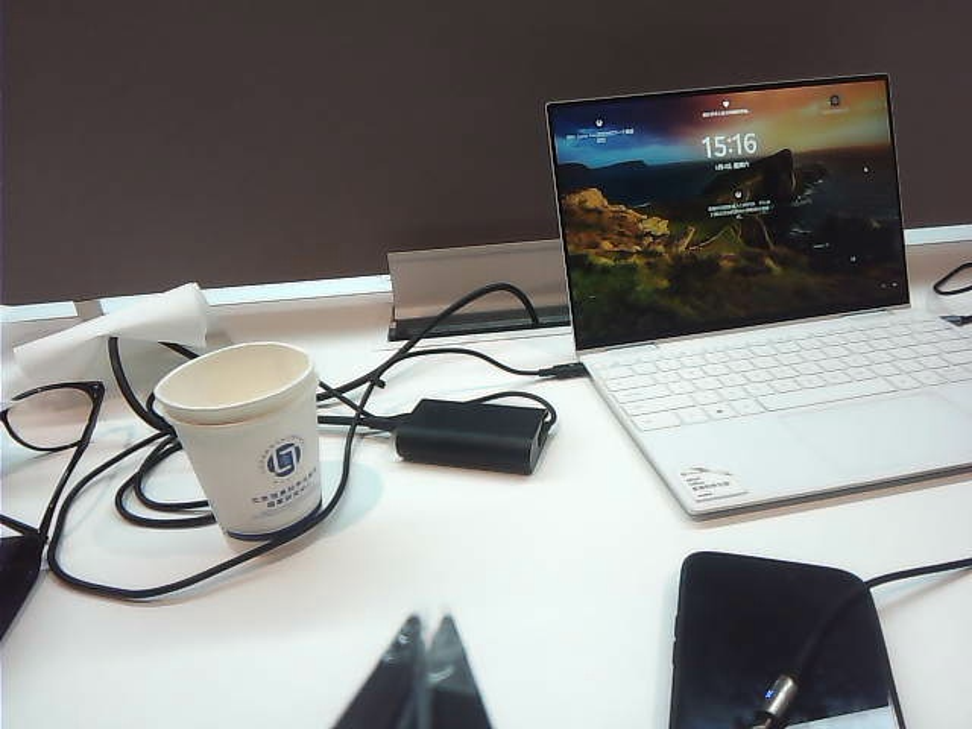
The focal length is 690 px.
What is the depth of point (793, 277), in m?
0.576
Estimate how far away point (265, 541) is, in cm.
36.5
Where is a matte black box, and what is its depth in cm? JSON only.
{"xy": [473, 435], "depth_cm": 42.5}
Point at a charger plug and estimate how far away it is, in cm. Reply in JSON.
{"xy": [778, 697], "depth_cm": 25.1}
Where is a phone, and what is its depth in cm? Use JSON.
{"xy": [760, 640], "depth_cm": 28.3}
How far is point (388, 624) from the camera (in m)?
0.318
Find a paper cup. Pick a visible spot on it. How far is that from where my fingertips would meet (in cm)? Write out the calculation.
Where the fingertips would meet: pixel (431, 642), depth ≈ 9.5 cm
Paper cup: pixel (251, 441), depth ≈ 33.1 cm
Forward = object depth - fingertip depth = 33.1 - 9.5 = 23.6 cm
Right of the fingertips ≈ -10.9 cm
Down from the fingertips ≈ -0.2 cm
Total distance = sqrt(forward^2 + right^2 + down^2) = sqrt(23.6^2 + (-10.9)^2 + (-0.2)^2) = 26.0 cm
